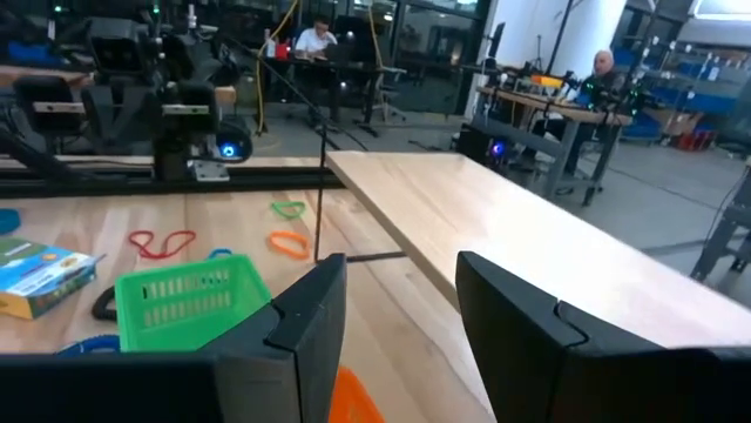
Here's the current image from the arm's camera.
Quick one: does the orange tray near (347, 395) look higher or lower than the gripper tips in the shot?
lower
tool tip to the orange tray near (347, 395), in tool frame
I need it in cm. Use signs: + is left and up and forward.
(+2.8, -15.4, +10.3)
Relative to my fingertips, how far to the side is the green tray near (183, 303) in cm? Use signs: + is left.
+18.9
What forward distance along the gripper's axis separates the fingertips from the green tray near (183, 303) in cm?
20.6
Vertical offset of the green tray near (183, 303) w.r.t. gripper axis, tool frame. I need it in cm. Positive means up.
-15.2
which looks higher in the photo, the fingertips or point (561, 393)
the fingertips
